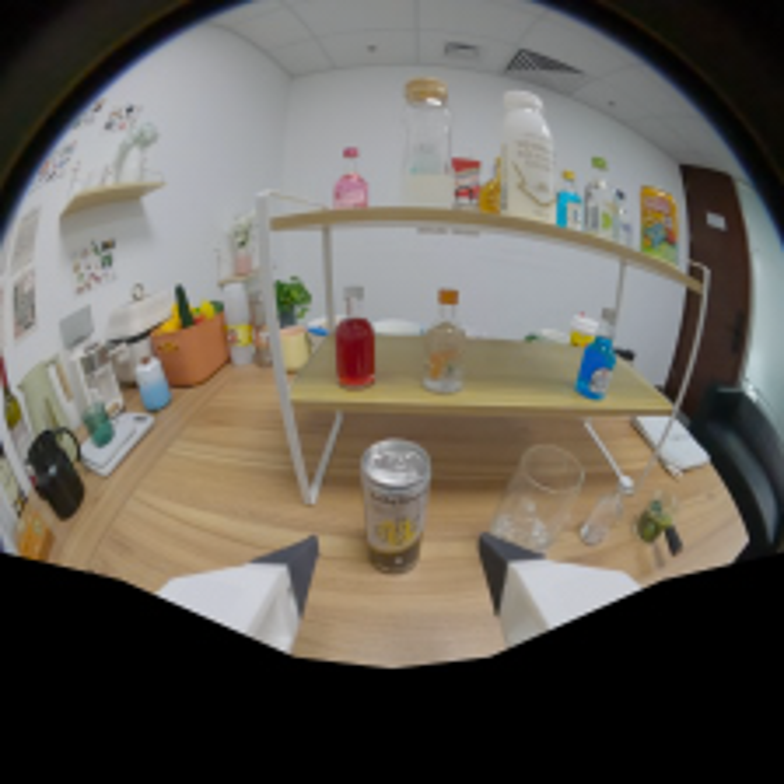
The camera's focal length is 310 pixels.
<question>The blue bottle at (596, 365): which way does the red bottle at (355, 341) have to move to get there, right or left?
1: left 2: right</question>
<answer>2</answer>
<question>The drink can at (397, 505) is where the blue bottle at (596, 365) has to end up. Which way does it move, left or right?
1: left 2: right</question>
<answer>1</answer>
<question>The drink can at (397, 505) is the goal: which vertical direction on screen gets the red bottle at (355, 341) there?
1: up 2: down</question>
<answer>2</answer>
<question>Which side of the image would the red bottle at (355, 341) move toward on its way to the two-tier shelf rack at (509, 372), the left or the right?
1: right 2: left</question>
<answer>1</answer>
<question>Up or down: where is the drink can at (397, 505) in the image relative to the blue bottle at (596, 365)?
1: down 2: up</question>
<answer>1</answer>
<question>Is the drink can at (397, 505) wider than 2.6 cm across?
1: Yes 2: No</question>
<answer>1</answer>
